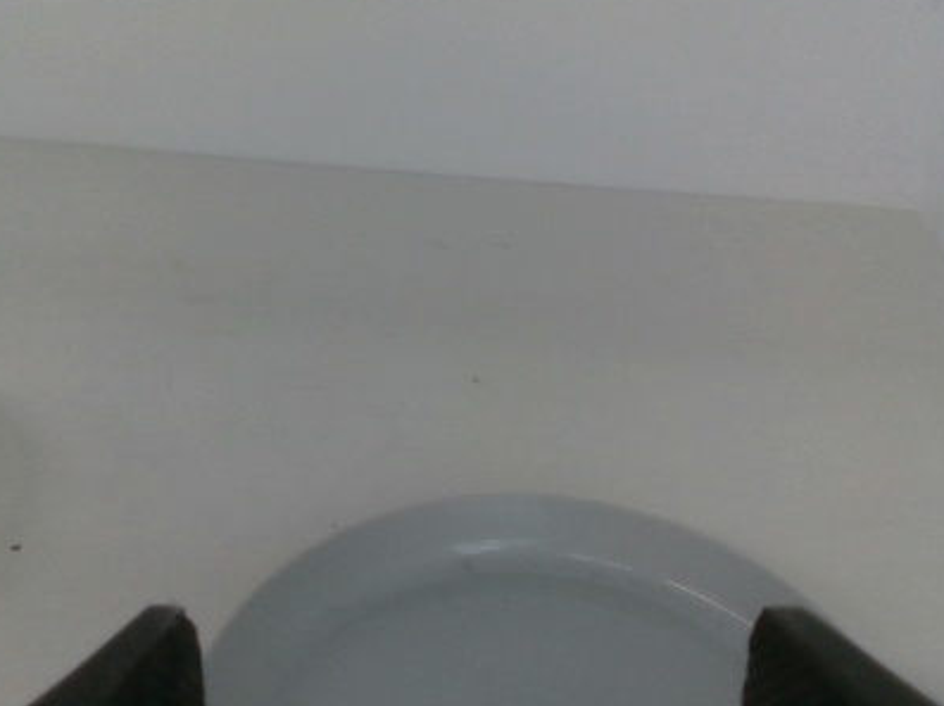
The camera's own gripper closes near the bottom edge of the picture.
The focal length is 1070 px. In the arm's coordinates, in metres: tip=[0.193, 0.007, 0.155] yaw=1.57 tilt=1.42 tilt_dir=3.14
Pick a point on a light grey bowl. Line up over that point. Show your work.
Light grey bowl: at (493, 654)
Where the gripper would land: below the image
Gap right in the image ~ 0.015 m
Gap up in the image ~ 0.147 m
Image right, in the arm's axes = (cos(yaw), sin(yaw)) = (cos(1.57), sin(1.57)) = (0.001, 1.000)
Image up, in the arm's axes = (-sin(yaw), cos(yaw)) = (-1.000, 0.001)
Move = gap right * image right + gap up * image up = 0.015 * (0.001, 1.000) + 0.147 * (-1.000, 0.001) = (-0.147, 0.015) m
Goal = tip + move = (0.193, 0.007) + (-0.147, 0.015) = (0.046, 0.022) m
Length of the move = sqrt((-0.147)**2 + 0.015**2) = 0.148 m
Lined up already (within 0.02 m)? 0.148 >= 0.02, so no
